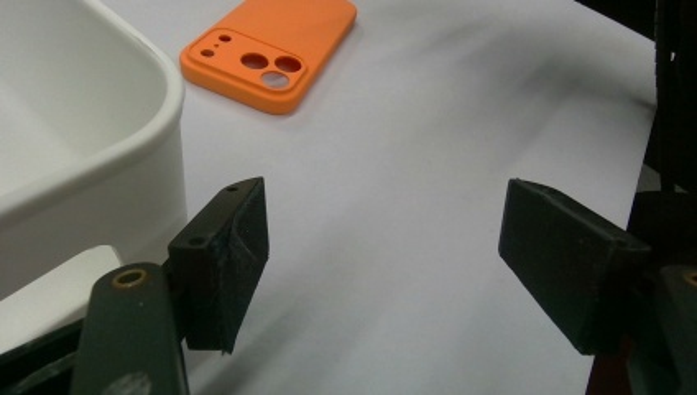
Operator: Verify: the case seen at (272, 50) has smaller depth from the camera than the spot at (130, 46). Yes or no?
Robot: No
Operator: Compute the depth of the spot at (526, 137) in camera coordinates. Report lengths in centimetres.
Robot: Approx. 26.4 cm
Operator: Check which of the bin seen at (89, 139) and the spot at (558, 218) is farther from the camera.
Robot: The bin seen at (89, 139)
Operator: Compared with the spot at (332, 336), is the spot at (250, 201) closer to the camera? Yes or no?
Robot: Yes
